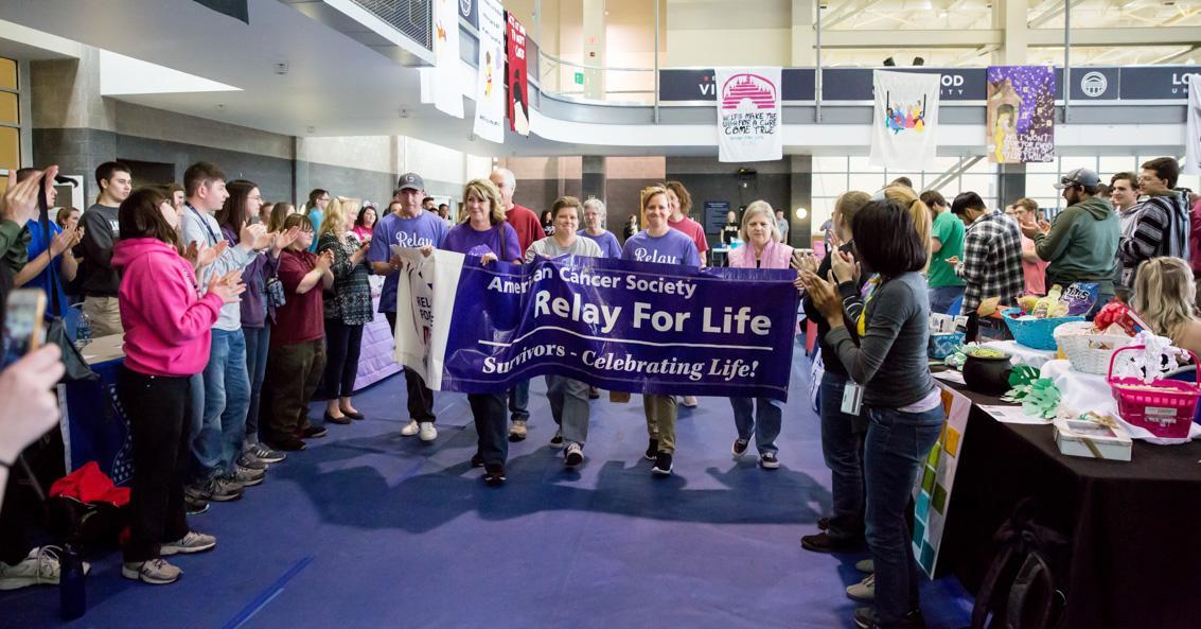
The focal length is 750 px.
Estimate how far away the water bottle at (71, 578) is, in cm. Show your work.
Endpoints: (72, 545), (70, 620)
Real span: about 27.5 cm
Apparent span = sqrt((72 - 70)^2 + (620 - 545)^2) = 75 px
Distance from the camera = focal length * real span / apparent span = 750 * 27.5 / 75 = 275.0 cm
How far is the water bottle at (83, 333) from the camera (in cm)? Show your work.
Endpoints: (82, 310), (82, 351)
Real span: about 23.9 cm
Apparent span = 351 - 310 = 41 px
Distance from the camera = focal length * real span / apparent span = 750 * 23.9 / 41 = 437.2 cm
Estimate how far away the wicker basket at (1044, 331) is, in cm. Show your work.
Endpoints: (1003, 317), (1085, 320)
Real span: about 39.1 cm
Apparent span = sqrt((1085 - 1003)^2 + (320 - 317)^2) = 82 px
Distance from the camera = focal length * real span / apparent span = 750 * 39.1 / 82 = 357.6 cm
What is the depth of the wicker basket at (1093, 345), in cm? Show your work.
Endpoints: (1054, 330), (1128, 343)
Real span: about 29.0 cm
Apparent span = sqrt((1128 - 1054)^2 + (343 - 330)^2) = 75 px
Distance from the camera = focal length * real span / apparent span = 750 * 29.0 / 75 = 290.0 cm
